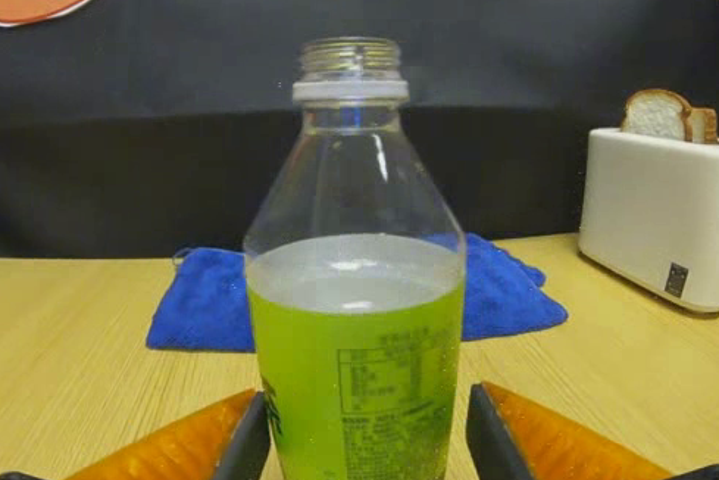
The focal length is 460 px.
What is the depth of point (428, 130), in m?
0.45
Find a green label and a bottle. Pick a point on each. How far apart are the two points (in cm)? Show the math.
Green label: at (353, 367), depth ~ 9.7 cm
Bottle: at (353, 242), depth ~ 10.0 cm
Gap across the image ~ 3.2 cm
Depth gap = 10.0 - 9.7 = 0.3 cm
Total distance = sqrt(gap across the image**2 + depth gap**2) = sqrt(3.2**2 + 0.3**2) = 3.2 cm
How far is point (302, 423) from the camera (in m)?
0.10
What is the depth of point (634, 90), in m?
0.46
